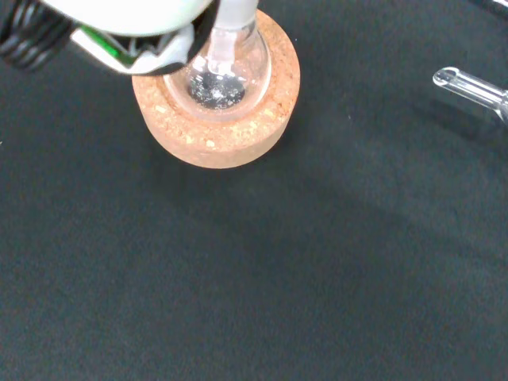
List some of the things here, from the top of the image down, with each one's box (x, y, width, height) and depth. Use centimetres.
1. clear glass tube: [164, 0, 107, 122], 21.6 cm
2. round cork ring: [133, 10, 167, 158], 22.1 cm
3. clear glass tube: [433, 67, 75, 57], 26.0 cm

